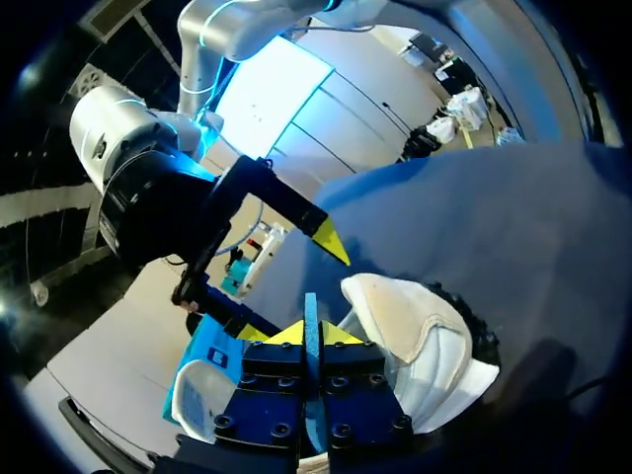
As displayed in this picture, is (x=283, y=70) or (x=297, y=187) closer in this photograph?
(x=283, y=70)

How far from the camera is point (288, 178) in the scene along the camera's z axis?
206.9 centimetres

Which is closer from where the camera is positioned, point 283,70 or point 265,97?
point 283,70

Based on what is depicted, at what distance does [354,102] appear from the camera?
188.7 cm

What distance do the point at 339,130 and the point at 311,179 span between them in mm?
595

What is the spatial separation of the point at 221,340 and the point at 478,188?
25.99 inches

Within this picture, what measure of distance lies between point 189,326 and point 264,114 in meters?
1.990

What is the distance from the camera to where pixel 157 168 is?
81 mm

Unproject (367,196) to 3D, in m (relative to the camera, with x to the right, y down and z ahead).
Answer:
(0.126, -0.108, 0.473)

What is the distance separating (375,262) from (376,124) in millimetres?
2240

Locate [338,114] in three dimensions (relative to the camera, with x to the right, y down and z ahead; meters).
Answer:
(0.247, -1.306, 1.842)

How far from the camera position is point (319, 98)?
1746 mm

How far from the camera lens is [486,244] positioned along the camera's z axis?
151 mm

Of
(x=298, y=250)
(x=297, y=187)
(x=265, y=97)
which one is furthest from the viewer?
(x=297, y=187)

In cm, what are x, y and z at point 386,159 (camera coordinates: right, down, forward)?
(80.7, -91.6, 210.2)

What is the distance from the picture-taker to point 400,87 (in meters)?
1.813

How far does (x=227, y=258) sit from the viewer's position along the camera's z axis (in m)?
2.414

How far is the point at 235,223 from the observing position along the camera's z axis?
2280 mm

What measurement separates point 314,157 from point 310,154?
0.051 metres

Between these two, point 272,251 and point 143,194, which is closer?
point 143,194

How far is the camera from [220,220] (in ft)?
0.468

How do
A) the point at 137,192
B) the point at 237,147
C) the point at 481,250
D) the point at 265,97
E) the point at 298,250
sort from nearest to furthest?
the point at 137,192
the point at 481,250
the point at 298,250
the point at 265,97
the point at 237,147

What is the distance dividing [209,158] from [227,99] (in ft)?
2.440
